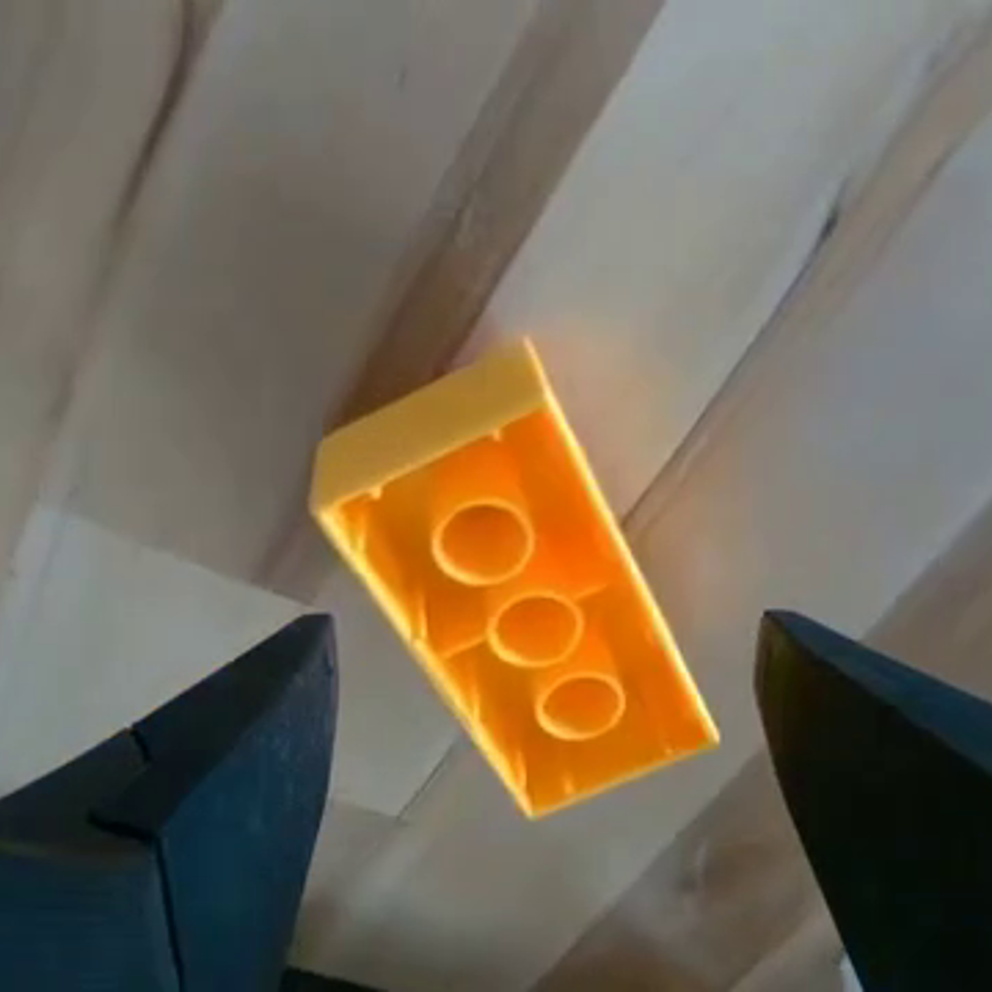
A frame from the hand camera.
Prompt: I need the approach-axis distance from the fingertips to the yellow-orange block. I need it in mm. Answer in JSON.
Response: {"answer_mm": 11}

Prompt: what in-plane offset gets the end effector aligned with the yellow-orange block in the wrist cam view
I need it in mm. Answer in JSON. Count right and down as positive.
Response: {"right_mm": -3, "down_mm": -4}

